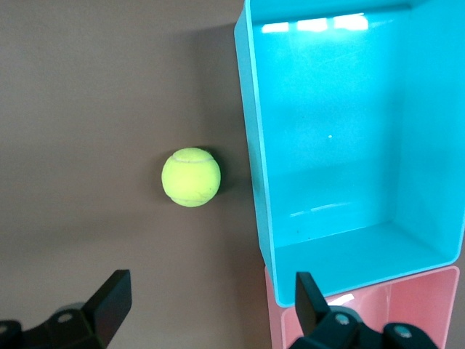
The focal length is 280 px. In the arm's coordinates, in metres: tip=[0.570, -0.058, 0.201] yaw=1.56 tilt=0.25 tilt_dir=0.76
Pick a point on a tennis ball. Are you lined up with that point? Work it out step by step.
Tennis ball: at (191, 176)
Where the gripper would land: (198, 193)
Error right in the image ≈ -0.007 m
Error up in the image ≈ 0.019 m
Image right, in the arm's axes = (cos(yaw), sin(yaw)) = (cos(1.56), sin(1.56)) = (0.011, 1.000)
Image up, in the arm's axes = (-sin(yaw), cos(yaw)) = (-1.000, 0.011)
Move = error right × image right + error up × image up = -0.007 × (0.011, 1.000) + 0.019 × (-1.000, 0.011) = (-0.019, -0.007) m
Target = tip + move = (0.570, -0.058) + (-0.019, -0.007) = (0.551, -0.065) m
Distance to move = √((-0.019)² + (-0.007)²) = 0.02025 m
Lined up (within 0.02 m)? 0.02025 ≥ 0.02, so no
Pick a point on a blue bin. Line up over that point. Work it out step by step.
Blue bin: at (352, 85)
Where the gripper would land: (198, 193)
Error right in the image ≈ 0.202 m
Error up in the image ≈ 0.110 m
Image right, in the arm's axes = (cos(yaw), sin(yaw)) = (cos(1.56), sin(1.56)) = (0.011, 1.000)
Image up, in the arm's axes = (-sin(yaw), cos(yaw)) = (-1.000, 0.011)
Move = error right × image right + error up × image up = 0.202 × (0.011, 1.000) + 0.110 × (-1.000, 0.011) = (-0.108, 0.203) m
Target = tip + move = (0.570, -0.058) + (-0.108, 0.203) = (0.462, 0.145) m
Distance to move = √((-0.108)² + 0.203²) = 0.230 m
Lined up before the move (within 0.02 m)? 0.230 ≥ 0.02, so no
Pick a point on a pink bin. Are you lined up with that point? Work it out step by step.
Pink bin: at (418, 299)
Where the gripper would land: (198, 193)
Error right in the image ≈ 0.324 m
Error up in the image ≈ -0.203 m
Image right, in the arm's axes = (cos(yaw), sin(yaw)) = (cos(1.56), sin(1.56)) = (0.011, 1.000)
Image up, in the arm's axes = (-sin(yaw), cos(yaw)) = (-1.000, 0.011)
Move = error right × image right + error up × image up = 0.324 × (0.011, 1.000) + (-0.203) × (-1.000, 0.011) = (0.207, 0.322) m
Target = tip + move = (0.570, -0.058) + (0.207, 0.322) = (0.777, 0.264) m
Distance to move = √(0.207² + 0.322²) = 0.383 m
Lined up (within 0.02 m)? 0.383 ≥ 0.02, so no
